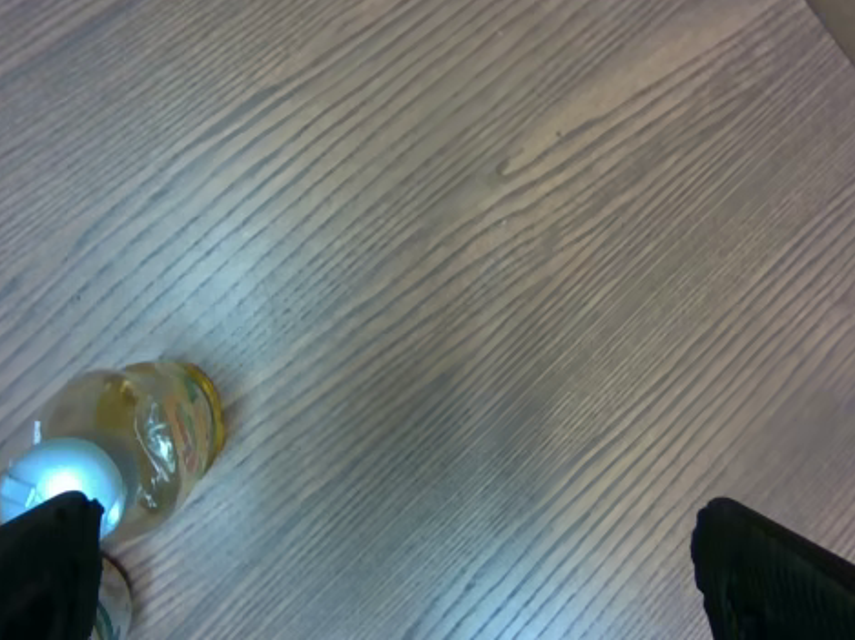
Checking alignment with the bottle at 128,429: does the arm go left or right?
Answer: left
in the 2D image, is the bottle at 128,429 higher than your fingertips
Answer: yes
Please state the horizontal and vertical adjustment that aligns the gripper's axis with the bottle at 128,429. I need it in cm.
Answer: left: 9.1 / down: 4.2
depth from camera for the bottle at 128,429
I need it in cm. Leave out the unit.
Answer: 18.9
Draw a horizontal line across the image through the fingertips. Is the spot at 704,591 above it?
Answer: no
